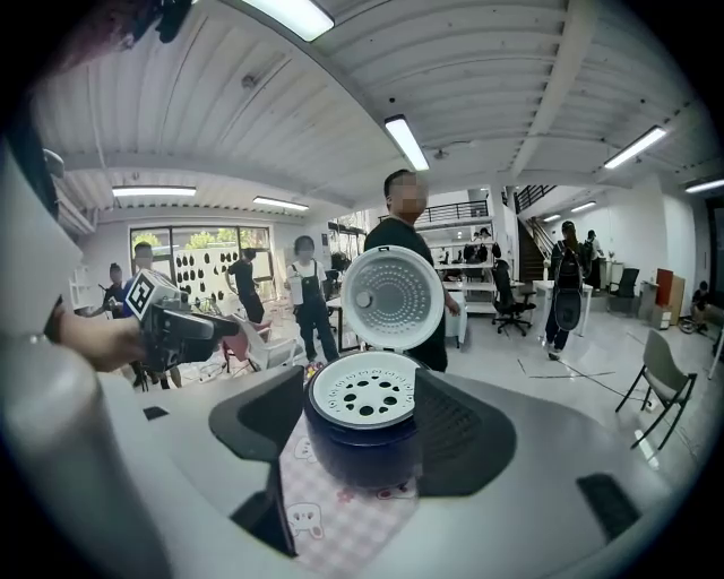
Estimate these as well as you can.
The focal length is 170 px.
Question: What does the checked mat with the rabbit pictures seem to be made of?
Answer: Fabric

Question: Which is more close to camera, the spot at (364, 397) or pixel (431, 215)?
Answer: The spot at (364, 397)

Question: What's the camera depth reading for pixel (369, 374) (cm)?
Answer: 36.9 cm

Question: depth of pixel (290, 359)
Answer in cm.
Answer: 153.0 cm

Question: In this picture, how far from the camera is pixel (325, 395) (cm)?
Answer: 29.1 cm

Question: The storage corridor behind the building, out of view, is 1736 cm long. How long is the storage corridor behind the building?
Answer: 1736 cm

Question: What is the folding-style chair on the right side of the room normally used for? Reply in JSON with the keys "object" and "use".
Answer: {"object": "chair", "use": "sitting on"}

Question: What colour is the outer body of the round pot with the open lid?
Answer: The outer body of the pot is dark blue.

